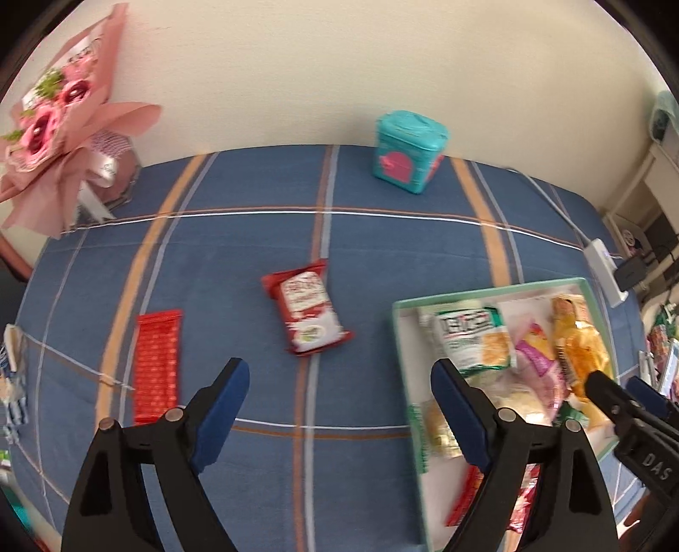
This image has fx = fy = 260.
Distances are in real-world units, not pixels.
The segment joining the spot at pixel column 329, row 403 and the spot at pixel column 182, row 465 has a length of 17 centimeters.
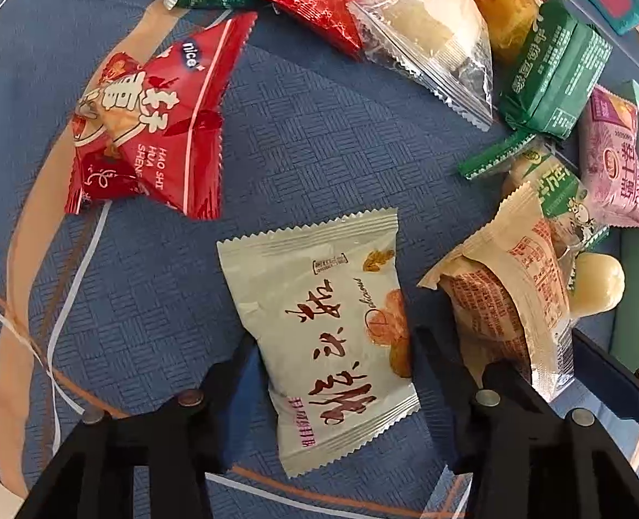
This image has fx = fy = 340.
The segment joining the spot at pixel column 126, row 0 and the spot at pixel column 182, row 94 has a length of 13 centimeters.
